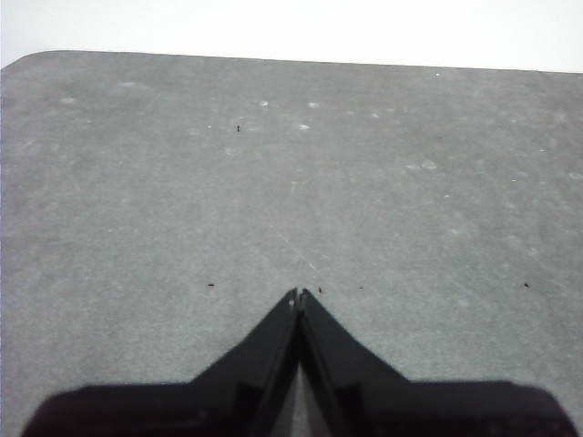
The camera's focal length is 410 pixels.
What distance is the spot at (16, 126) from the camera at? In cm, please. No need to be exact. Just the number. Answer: 44
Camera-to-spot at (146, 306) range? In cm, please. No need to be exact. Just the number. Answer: 26
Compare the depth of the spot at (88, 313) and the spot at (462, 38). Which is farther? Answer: spot at (462, 38)
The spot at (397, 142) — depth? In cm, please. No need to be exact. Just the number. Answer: 47
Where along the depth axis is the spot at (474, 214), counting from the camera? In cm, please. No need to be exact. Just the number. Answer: 36
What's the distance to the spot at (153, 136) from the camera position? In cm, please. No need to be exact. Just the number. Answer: 44
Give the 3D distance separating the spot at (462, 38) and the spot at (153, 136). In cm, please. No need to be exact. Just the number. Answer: 54
